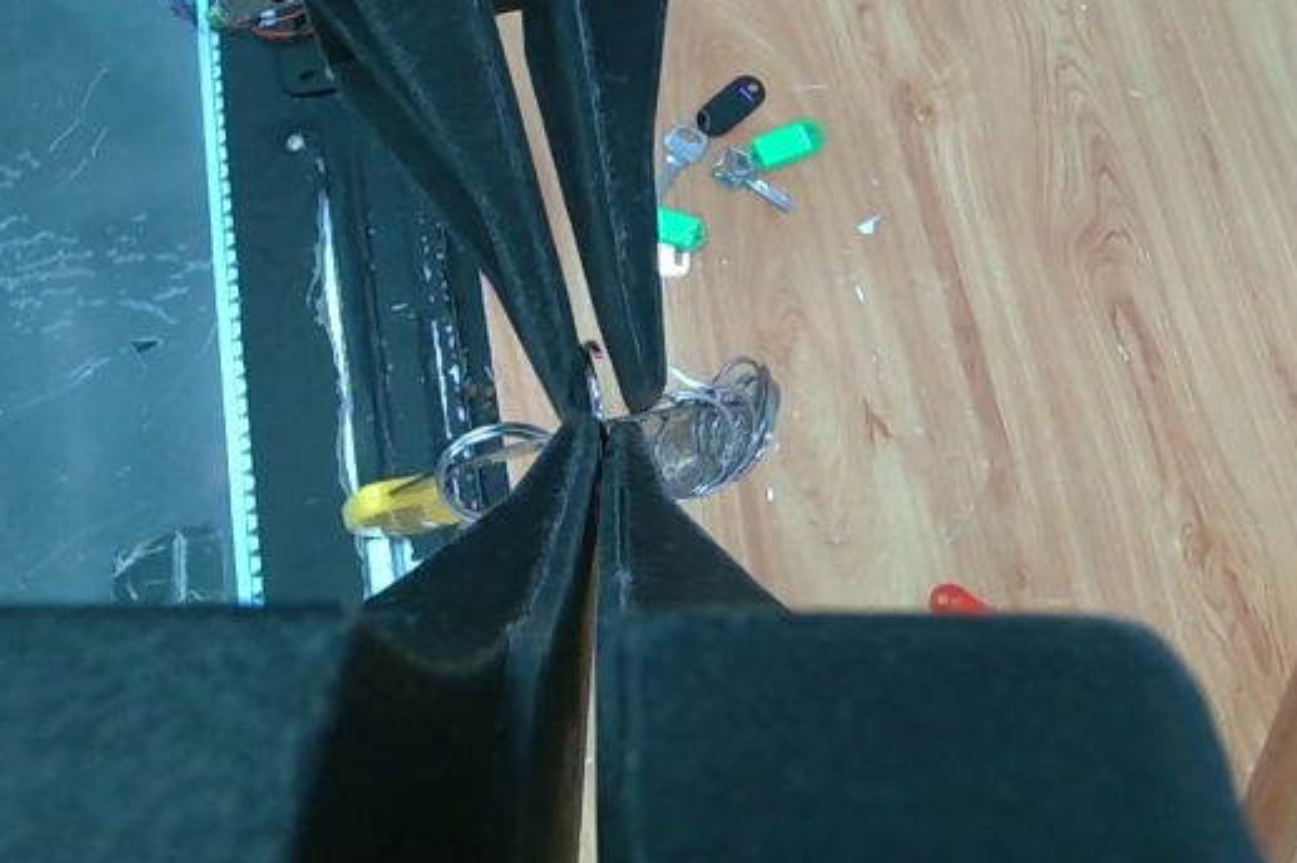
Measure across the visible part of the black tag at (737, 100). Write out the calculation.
Real span ≈ 4.7 cm
Endpoints: (702, 131), (759, 82)
Apparent span = √((759 - 702)² + (131 - 82)²) = 75 px
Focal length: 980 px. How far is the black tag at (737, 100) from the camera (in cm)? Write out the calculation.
Distance = focal length · real span / apparent span = 980 · 4.7 / 75 = 61.4 cm
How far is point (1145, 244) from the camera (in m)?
0.570
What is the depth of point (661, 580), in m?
0.085
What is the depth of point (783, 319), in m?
0.554
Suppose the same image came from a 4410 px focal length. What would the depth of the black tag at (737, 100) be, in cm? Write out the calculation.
Distance = focal length · real span / apparent span = 4410 · 4.7 / 75 = 276.4 cm
